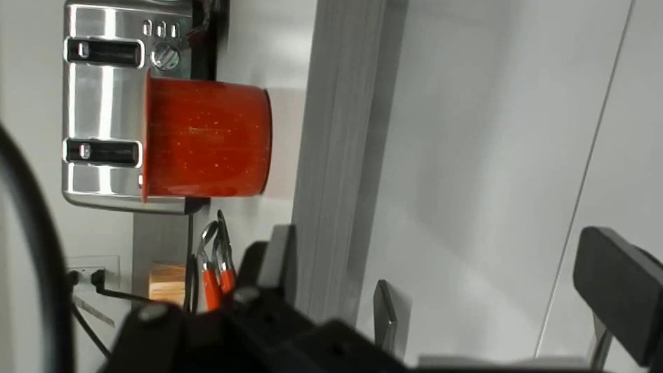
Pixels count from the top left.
Looking at the red cup near column 206, row 150, how wide is it?
76 millimeters

